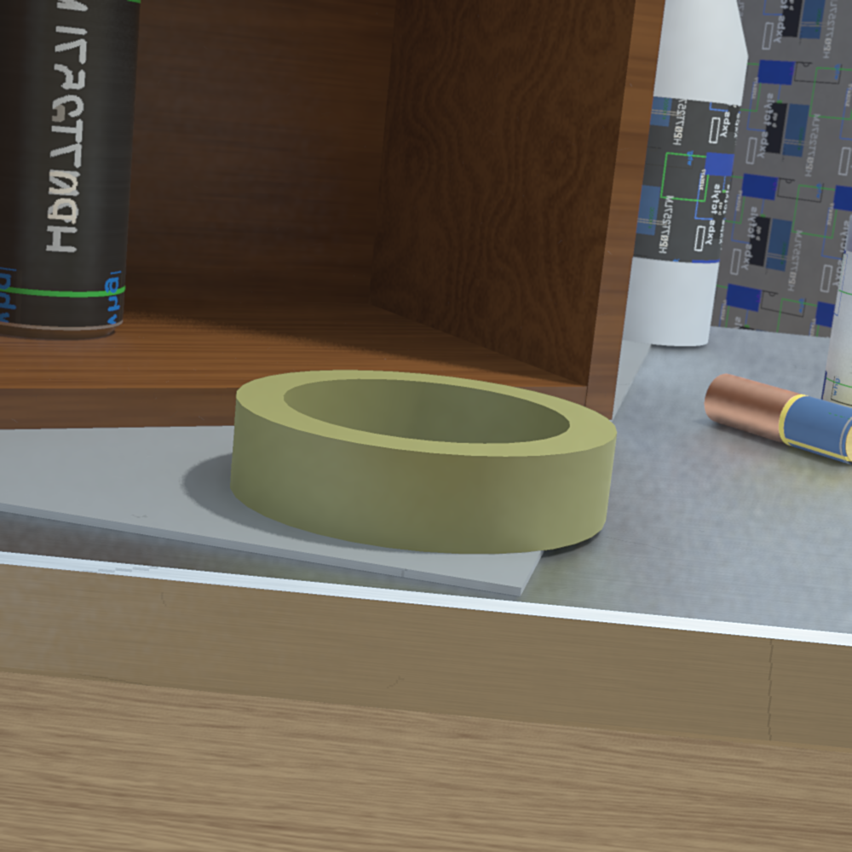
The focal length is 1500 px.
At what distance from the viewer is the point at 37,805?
1705 mm

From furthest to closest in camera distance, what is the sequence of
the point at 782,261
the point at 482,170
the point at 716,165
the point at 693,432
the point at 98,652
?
the point at 782,261 > the point at 716,165 > the point at 482,170 > the point at 693,432 > the point at 98,652

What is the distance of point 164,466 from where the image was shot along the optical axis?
0.406 m

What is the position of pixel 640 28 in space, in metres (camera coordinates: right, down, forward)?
(0.071, -0.131, 0.496)

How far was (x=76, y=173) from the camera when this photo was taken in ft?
1.621

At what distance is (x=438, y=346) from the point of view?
0.573m

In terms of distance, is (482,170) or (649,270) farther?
(649,270)

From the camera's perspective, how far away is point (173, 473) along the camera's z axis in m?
0.400

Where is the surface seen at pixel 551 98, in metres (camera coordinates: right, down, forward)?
(0.045, -0.117, 0.537)

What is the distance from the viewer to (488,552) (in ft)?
1.167

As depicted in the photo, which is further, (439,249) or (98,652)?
(439,249)

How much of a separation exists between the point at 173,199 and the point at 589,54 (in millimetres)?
192

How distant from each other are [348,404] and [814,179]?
4.152 m

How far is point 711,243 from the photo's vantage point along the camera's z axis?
716mm

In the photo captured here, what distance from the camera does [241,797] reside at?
177.2 centimetres

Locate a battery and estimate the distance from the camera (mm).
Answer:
[781,416], 518 mm

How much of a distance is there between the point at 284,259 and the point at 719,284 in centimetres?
413.3

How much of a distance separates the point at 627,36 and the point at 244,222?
0.666 feet
